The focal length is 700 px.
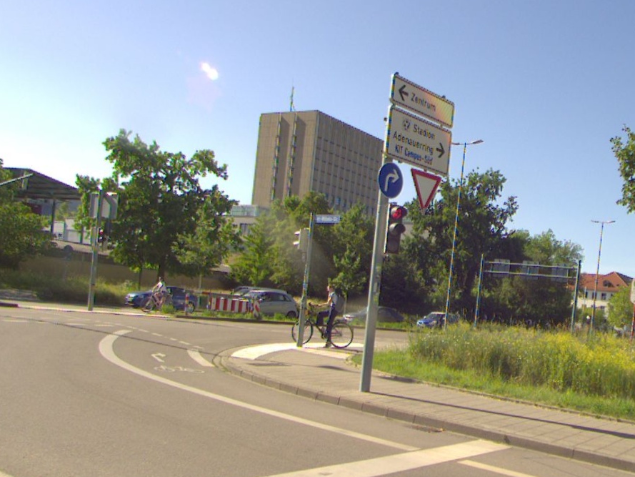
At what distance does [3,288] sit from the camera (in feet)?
152

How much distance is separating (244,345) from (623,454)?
40.2 feet

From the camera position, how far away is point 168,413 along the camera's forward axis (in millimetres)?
8939

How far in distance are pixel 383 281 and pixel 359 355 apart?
62570 mm

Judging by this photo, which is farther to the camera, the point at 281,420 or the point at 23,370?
the point at 23,370

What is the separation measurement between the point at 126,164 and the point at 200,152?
5.49 meters

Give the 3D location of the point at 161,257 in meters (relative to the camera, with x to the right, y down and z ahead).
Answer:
(-10.79, 1.43, 53.19)

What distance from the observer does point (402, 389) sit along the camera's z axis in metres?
12.8

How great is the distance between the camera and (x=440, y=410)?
1081cm

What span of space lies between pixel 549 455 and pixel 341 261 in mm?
62755

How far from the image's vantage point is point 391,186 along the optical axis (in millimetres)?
12229

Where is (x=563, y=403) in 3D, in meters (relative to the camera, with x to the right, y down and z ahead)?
(4.35, 2.79, 11.84)

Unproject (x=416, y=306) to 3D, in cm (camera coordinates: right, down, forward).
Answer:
(1097, 719, 7781)

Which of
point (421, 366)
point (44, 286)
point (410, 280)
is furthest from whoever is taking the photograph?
point (410, 280)

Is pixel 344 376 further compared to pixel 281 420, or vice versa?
pixel 344 376

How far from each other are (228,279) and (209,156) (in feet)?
64.7

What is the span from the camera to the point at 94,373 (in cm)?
1208

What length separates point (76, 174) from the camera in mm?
55074

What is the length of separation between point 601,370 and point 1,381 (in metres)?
10.0

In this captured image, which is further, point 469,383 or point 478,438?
point 469,383

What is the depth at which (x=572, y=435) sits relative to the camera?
9404 mm

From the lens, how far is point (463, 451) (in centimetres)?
832

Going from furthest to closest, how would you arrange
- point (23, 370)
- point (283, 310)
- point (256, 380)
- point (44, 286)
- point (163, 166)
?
1. point (163, 166)
2. point (44, 286)
3. point (283, 310)
4. point (256, 380)
5. point (23, 370)
